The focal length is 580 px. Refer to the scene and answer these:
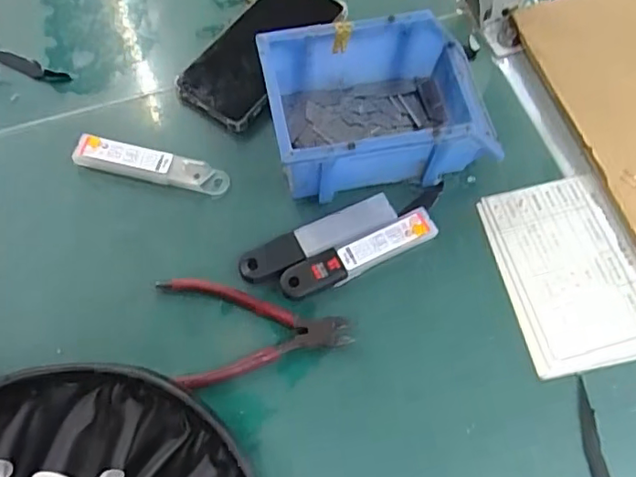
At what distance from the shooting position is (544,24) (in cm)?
52.5

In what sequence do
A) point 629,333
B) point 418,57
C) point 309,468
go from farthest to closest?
point 418,57 → point 629,333 → point 309,468

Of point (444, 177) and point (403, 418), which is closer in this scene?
point (403, 418)

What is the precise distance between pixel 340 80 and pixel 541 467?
13.41 inches

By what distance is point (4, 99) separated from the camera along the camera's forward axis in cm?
50.2

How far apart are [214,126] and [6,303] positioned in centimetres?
21.3

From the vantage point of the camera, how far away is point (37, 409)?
1.138ft

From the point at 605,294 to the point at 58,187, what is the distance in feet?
1.462

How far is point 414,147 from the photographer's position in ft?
1.363

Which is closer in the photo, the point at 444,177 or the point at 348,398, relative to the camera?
the point at 348,398

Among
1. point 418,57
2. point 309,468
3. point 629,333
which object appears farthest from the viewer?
point 418,57

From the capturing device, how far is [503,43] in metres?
0.541

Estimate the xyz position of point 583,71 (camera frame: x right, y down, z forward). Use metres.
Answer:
(0.234, -0.147, 0.507)

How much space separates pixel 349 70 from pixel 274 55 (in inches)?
2.78

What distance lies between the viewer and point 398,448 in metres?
0.402

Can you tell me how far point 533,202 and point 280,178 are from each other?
21.1 cm

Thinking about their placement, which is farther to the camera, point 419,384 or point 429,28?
point 429,28

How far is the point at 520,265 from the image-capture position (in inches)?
17.86

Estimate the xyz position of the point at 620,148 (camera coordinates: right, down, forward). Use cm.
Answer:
(25.6, -7.6, 48.7)

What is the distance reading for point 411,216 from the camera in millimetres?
455

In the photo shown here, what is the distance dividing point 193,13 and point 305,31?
0.156m

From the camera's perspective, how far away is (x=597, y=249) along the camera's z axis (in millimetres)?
462

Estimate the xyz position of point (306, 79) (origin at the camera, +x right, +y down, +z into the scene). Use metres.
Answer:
(-0.010, -0.136, 0.494)
